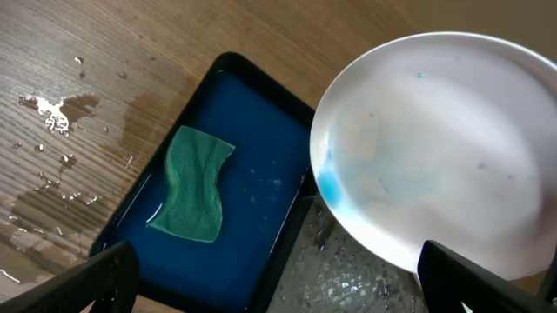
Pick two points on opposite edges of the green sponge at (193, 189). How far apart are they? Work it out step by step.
True size ≈ 11.2 cm
Endpoints: (180, 236), (209, 134)
Size in pixels = √((209 - 180)² + (236 - 134)²) = 106 px
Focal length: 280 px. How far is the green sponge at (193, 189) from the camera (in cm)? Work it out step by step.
Distance from the camera = focal length · true size / size in pixels = 280 · 11.2 / 106 = 29.6 cm
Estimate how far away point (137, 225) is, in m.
0.29
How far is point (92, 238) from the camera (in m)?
0.28
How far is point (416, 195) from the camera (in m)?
0.22
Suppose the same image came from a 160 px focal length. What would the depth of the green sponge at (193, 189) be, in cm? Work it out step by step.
Distance from the camera = focal length · true size / size in pixels = 160 · 11.2 / 106 = 16.9 cm
